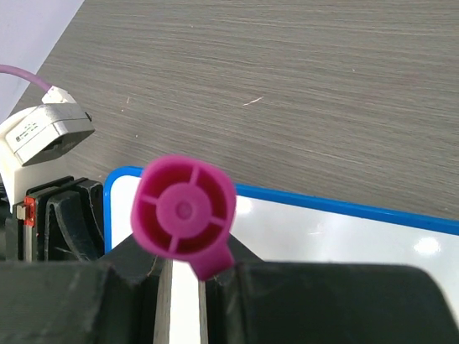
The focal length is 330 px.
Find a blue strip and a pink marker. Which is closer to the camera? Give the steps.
Blue strip: pixel (413, 219), depth ~ 15.0 cm
Pink marker: pixel (184, 206), depth ~ 6.6 cm
Compare the depths: 6.6 < 15.0
Answer: pink marker
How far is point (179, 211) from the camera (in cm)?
6.6
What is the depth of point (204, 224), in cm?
6.6
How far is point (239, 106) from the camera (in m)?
0.39
